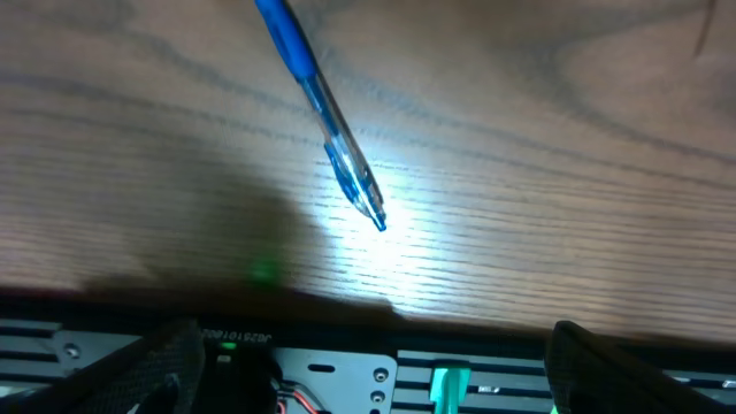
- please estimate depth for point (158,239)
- I'd say 21.8 cm.
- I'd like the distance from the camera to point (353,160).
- I'd estimate 19.1 cm.
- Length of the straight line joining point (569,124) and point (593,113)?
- About 1.2 cm.
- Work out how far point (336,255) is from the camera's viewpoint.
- 22.1 cm or so.
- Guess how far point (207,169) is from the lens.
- Looks like 19.9 cm.
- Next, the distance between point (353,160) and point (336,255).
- Close to 6.2 cm.
